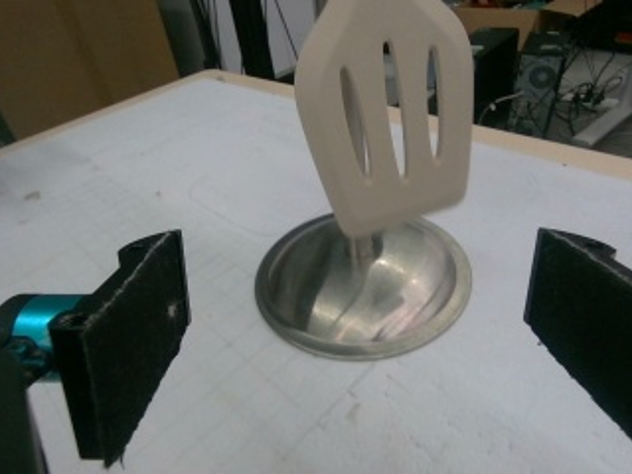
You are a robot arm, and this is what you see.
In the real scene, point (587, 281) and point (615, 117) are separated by 1900 mm, point to point.
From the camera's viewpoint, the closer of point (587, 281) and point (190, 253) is point (587, 281).
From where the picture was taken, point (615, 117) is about 1593 mm away.
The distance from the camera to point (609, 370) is 77 mm.
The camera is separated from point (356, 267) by 280 mm.
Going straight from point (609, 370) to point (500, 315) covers 175 mm.
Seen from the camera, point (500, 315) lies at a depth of 243 mm.
